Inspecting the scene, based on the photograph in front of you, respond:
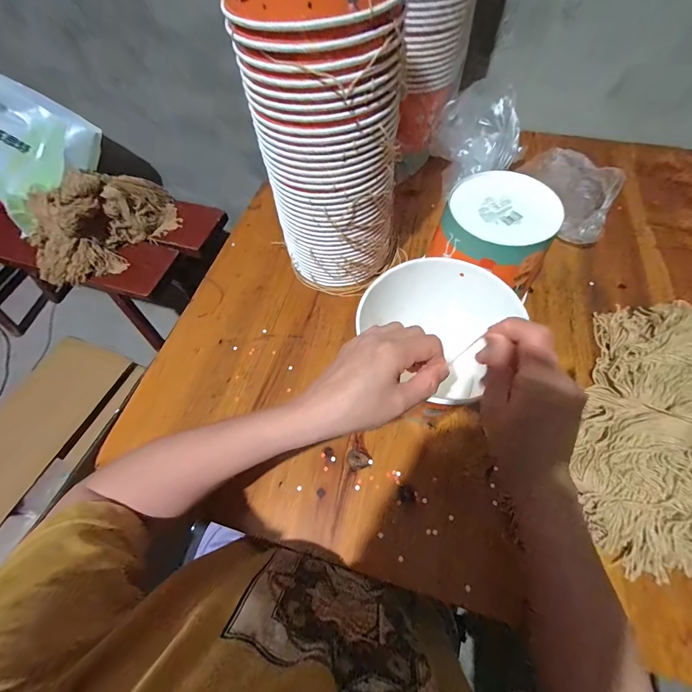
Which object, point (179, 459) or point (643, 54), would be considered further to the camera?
point (643, 54)

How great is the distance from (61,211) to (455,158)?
0.854 meters

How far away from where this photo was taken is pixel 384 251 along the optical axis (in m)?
0.513

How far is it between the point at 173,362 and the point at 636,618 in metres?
0.598

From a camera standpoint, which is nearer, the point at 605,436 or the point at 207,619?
the point at 207,619

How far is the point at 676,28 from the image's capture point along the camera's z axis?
508mm

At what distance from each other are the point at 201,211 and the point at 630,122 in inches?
39.36

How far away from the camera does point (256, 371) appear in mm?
448

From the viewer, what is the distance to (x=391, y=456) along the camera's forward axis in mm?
383

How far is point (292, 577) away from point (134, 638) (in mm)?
140

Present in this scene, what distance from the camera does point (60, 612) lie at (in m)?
0.183

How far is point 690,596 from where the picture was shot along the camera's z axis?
30.0cm

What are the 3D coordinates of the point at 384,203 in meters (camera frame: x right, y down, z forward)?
(0.050, -0.185, 0.412)

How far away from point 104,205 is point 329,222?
703 millimetres

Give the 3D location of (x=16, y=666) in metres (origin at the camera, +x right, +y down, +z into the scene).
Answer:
(-0.164, 0.160, 0.157)

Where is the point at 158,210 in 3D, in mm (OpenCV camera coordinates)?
(-514, -371, 867)

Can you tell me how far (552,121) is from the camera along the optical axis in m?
0.639

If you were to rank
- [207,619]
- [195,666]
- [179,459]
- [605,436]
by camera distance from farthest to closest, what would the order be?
1. [605,436]
2. [179,459]
3. [207,619]
4. [195,666]

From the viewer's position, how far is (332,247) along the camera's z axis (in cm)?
43.3

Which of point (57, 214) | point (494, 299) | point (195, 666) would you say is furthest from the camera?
point (57, 214)

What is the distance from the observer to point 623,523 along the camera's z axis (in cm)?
30.8

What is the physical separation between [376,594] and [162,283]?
2.691ft
